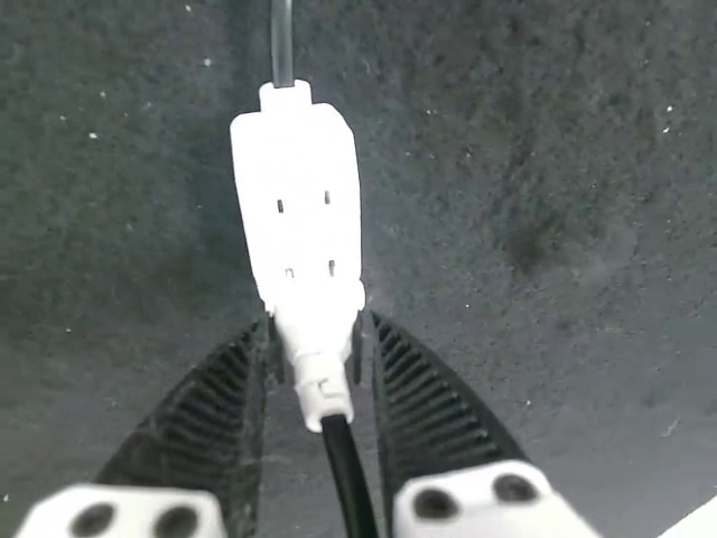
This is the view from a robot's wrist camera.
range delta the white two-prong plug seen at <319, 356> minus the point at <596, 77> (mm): -25
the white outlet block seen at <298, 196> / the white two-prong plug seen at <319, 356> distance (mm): 38
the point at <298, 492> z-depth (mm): 228
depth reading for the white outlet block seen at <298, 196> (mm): 117
